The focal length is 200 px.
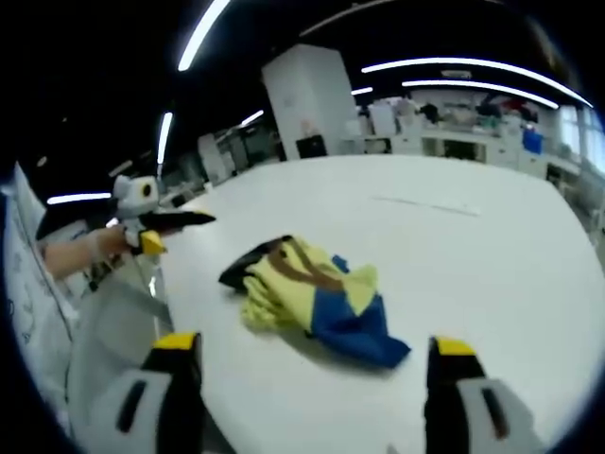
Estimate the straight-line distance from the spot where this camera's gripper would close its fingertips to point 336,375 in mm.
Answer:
99

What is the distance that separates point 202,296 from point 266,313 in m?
0.19

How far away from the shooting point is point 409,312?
0.22 metres

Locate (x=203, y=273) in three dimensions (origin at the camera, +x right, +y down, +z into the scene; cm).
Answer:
(-25.2, 7.0, 41.2)

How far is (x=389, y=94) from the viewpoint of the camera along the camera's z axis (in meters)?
4.01

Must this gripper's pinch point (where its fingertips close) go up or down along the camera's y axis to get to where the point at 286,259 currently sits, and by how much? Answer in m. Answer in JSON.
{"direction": "up", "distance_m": 0.034}

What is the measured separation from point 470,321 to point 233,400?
11.76 inches

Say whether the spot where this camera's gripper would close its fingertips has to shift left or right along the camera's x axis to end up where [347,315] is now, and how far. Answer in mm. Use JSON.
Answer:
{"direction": "right", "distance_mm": 27}

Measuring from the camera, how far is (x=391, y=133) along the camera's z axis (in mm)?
2072

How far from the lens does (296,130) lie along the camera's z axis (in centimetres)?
279.4

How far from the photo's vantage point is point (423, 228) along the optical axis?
1.162 ft

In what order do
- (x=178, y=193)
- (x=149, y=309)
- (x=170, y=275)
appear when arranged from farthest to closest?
(x=178, y=193)
(x=170, y=275)
(x=149, y=309)

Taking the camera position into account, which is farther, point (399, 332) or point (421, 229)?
point (421, 229)

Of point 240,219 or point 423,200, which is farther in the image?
point 240,219

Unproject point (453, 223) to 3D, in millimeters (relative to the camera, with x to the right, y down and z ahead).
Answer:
(296, -42, 338)

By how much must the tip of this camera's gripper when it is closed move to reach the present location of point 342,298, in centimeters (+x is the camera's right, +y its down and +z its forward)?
(2.5, 0.8, 9.5)

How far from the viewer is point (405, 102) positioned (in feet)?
10.39

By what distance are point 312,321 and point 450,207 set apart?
1.394ft

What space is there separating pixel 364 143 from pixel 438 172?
241.3 centimetres

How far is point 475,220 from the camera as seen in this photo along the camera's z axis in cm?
32.4

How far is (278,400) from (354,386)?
0.08 meters

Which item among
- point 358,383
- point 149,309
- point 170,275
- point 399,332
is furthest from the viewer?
point 170,275

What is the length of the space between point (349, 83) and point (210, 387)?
12.890 ft

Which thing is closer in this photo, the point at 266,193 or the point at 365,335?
the point at 365,335

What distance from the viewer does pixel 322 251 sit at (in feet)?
1.12

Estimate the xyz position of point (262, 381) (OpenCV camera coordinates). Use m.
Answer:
(-0.057, 0.159, 0.184)

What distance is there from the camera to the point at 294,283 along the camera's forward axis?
229 millimetres
